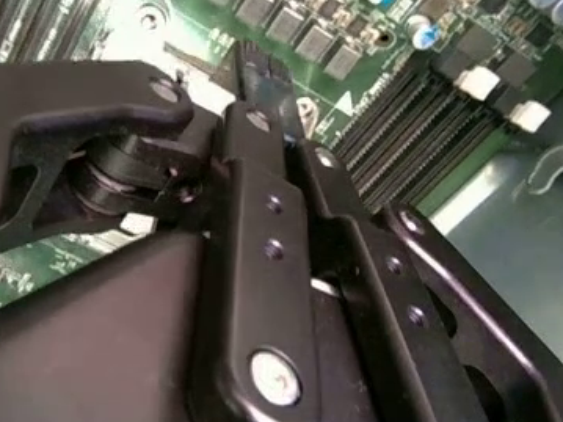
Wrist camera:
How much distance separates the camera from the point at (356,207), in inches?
roughly 5 inches
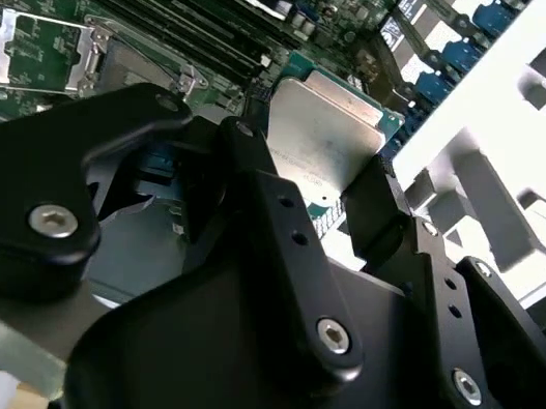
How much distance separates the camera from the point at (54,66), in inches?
roughly 14 inches
